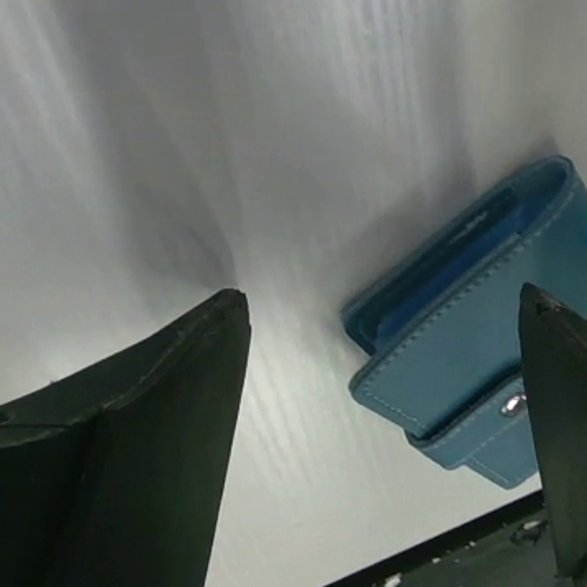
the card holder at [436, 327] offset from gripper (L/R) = 0.014m right.
